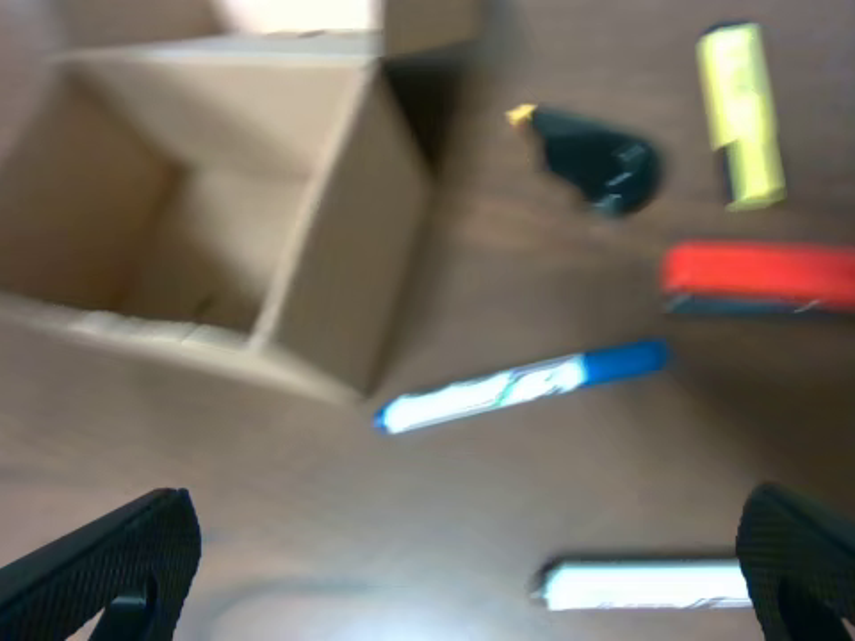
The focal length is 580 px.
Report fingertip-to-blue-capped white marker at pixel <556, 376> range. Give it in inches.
7.1
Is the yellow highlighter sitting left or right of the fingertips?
right
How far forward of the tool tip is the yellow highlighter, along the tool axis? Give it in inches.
10.7
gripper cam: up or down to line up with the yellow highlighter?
up
